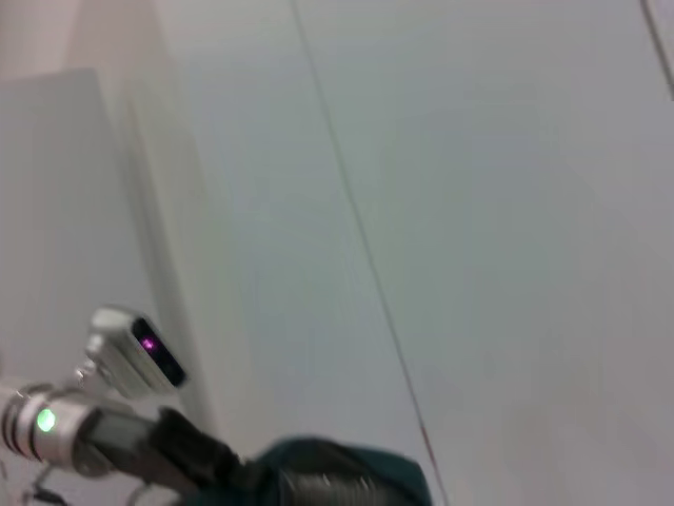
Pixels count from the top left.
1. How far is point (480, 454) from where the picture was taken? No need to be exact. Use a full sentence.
Point (480, 454) appears at a camera distance of 0.61m.
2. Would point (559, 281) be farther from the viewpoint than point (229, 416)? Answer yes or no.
no
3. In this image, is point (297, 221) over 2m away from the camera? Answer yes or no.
no
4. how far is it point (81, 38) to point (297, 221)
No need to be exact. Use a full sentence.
From point (81, 38) to point (297, 221) it is 0.94m.
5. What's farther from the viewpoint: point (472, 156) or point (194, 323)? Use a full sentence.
Of point (472, 156) and point (194, 323), the one farther from the camera is point (194, 323).
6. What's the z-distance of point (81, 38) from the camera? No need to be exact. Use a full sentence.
The distance between the lens and point (81, 38) is 1.45m.
